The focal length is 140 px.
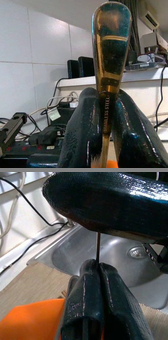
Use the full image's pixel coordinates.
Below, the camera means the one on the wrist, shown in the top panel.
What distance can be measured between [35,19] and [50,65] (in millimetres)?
260

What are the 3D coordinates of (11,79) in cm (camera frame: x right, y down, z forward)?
(-32.8, -2.3, 64.9)

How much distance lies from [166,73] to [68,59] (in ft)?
2.011

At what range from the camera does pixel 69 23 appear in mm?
931

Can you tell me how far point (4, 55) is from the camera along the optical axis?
0.637 m

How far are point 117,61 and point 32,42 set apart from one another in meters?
0.758

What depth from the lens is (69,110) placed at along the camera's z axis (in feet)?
2.012

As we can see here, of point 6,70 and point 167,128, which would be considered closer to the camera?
point 167,128

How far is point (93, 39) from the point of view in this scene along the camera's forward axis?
0.241 feet

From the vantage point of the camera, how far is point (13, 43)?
0.671 metres

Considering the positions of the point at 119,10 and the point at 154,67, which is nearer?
the point at 119,10

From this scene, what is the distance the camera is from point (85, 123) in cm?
6.1

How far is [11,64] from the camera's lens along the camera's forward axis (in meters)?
0.654

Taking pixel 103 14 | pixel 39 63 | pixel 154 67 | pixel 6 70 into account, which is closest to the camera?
pixel 103 14

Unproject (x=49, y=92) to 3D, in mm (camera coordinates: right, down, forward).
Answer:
(-190, 46, 792)

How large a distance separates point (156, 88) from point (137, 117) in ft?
1.543

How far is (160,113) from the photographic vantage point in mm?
444
